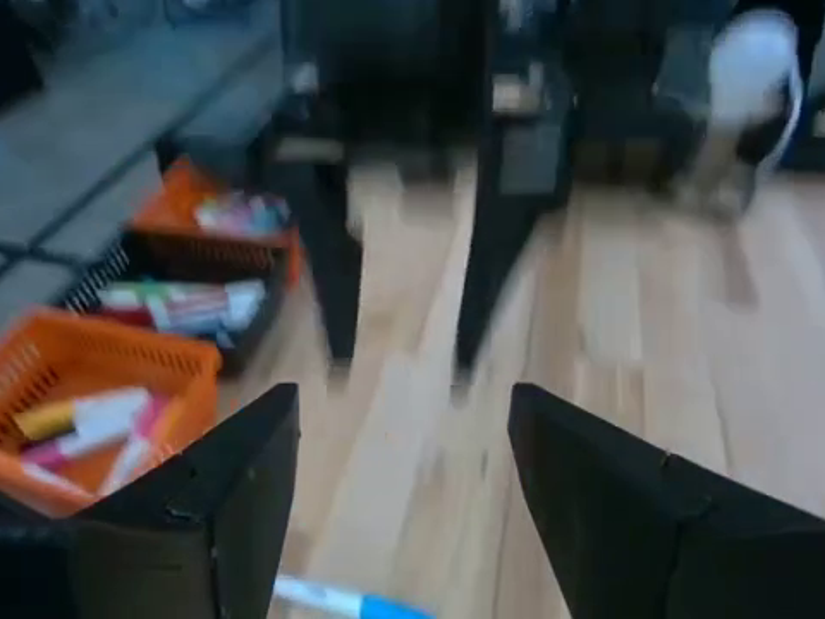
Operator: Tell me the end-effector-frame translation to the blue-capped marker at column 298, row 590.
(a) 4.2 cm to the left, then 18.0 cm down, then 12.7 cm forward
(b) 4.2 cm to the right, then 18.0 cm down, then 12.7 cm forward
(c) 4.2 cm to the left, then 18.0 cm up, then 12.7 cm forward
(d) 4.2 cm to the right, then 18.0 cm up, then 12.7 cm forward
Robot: (a) 4.2 cm to the left, then 18.0 cm down, then 12.7 cm forward
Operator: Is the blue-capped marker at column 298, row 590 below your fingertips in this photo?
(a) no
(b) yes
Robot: (b) yes
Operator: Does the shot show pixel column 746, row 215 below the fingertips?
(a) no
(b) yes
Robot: (a) no
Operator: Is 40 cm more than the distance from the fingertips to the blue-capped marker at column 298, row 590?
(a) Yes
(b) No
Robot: (a) Yes
